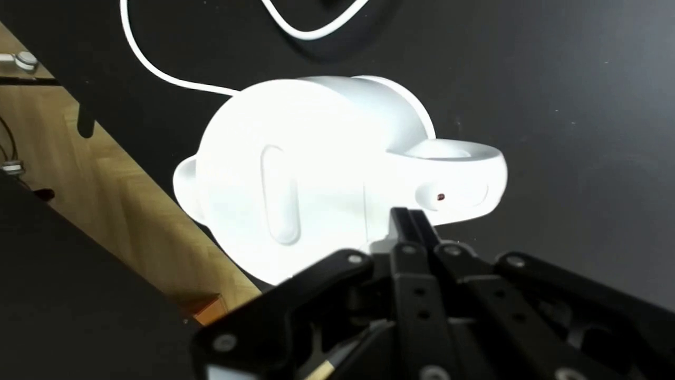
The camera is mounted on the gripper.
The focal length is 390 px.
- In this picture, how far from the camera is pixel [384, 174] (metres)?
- Looking through the camera, pixel [384, 174] is about 0.195 metres away.
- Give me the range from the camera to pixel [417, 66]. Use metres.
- Seen from the camera, pixel [417, 66] lies at a depth of 0.345 metres.
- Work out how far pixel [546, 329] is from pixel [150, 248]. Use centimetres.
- Pixel [150, 248] lies at a distance from pixel [546, 329] of about 166.6 centimetres.
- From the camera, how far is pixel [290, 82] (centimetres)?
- Along the camera's viewing axis, pixel [290, 82] is 20.2 centimetres out.
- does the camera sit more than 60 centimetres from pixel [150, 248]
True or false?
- True
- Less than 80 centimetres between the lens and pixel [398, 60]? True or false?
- True
